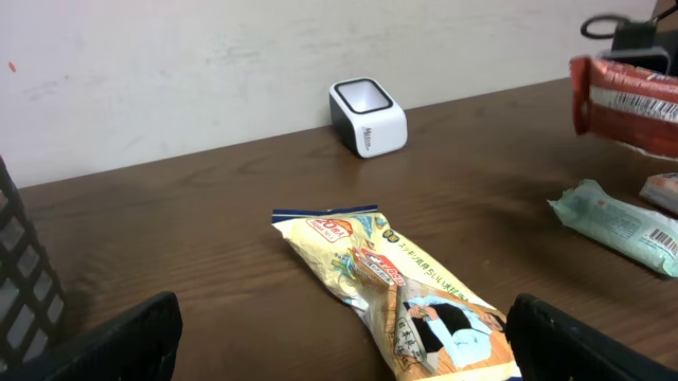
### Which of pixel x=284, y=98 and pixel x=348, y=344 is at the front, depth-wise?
pixel x=348, y=344

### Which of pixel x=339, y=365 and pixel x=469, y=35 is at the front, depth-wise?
pixel x=339, y=365

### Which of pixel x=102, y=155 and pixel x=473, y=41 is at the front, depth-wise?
pixel x=102, y=155

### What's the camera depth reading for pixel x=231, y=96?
21.8 in

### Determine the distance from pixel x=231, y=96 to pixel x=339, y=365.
17.6 in

